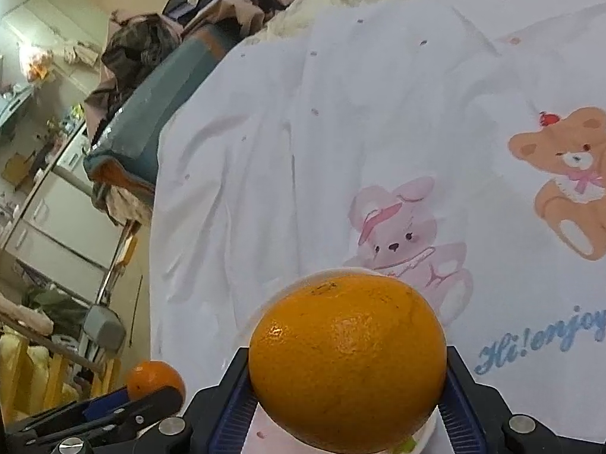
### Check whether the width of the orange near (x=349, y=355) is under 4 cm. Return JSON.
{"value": false}

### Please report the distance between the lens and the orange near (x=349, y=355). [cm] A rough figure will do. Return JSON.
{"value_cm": 10}

